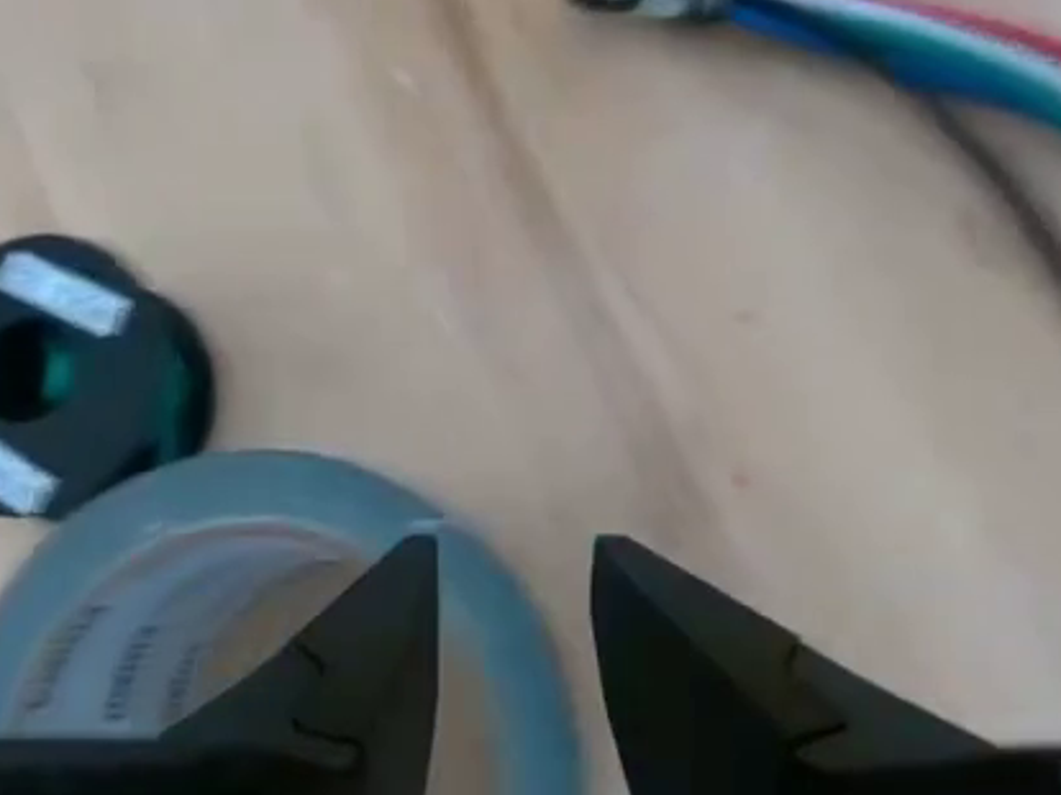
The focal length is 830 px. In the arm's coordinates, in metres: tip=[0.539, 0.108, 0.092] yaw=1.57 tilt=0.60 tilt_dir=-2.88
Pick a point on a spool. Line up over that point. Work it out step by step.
Spool: pixel (52, 401)
Where the gripper would land: (551, 593)
Error right in the image ≈ -0.112 m
Error up in the image ≈ 0.042 m
Image right, in the arm's axes = (cos(yaw), sin(yaw)) = (cos(1.57), sin(1.57)) = (0.001, 1.000)
Image up, in the arm's axes = (-sin(yaw), cos(yaw)) = (-1.000, 0.001)
Move = error right * image right + error up * image up = -0.112 * (0.001, 1.000) + 0.042 * (-1.000, 0.001) = (-0.042, -0.112) m
Goal = tip + move = (0.539, 0.108) + (-0.042, -0.112) = (0.497, -0.004) m
Distance to move = sqrt((-0.042)^2 + (-0.112)^2) = 0.120 m
Already lined up (within 0.02 m)? 0.120 >= 0.02, so no
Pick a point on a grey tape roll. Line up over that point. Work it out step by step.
Grey tape roll: pixel (121, 598)
Where the gripper would land: (551, 593)
Error right in the image ≈ -0.071 m
Error up in the image ≈ -0.003 m
Image right, in the arm's axes = (cos(yaw), sin(yaw)) = (cos(1.57), sin(1.57)) = (0.001, 1.000)
Image up, in the arm's axes = (-sin(yaw), cos(yaw)) = (-1.000, 0.001)
Move = error right * image right + error up * image up = -0.071 * (0.001, 1.000) + (-0.003) * (-1.000, 0.001) = (0.003, -0.071) m
Goal = tip + move = (0.539, 0.108) + (0.003, -0.071) = (0.542, 0.037) m
Distance to move = sqrt(0.003^2 + (-0.071)^2) = 0.071 m
Already lined up (within 0.02 m)? 0.071 >= 0.02, so no
